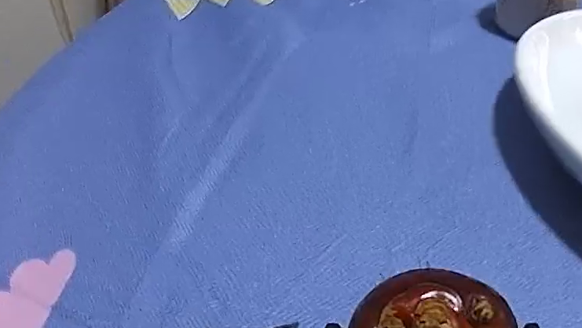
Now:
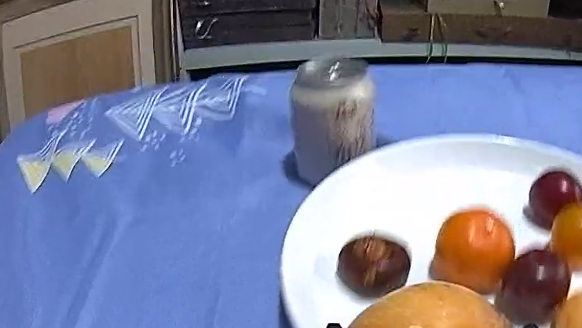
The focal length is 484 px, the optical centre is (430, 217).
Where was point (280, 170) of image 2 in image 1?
[475, 21]
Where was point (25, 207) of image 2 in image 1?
[169, 31]
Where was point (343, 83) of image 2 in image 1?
out of view
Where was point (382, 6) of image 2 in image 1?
out of view
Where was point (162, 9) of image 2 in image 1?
out of view
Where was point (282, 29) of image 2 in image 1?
out of view
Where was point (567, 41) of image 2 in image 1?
out of view
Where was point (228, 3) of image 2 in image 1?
out of view
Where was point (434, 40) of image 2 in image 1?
out of view
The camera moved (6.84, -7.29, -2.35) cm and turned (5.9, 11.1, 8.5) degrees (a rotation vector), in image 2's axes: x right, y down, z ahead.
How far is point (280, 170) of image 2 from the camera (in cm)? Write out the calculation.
In image 1: (475, 21)
Lens distortion: too large to triangulate
Depth by eye ≈ 38.3 cm
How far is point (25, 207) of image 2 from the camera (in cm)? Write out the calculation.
In image 1: (169, 31)
Lens distortion: too large to triangulate
Depth by eye ≈ 31.8 cm
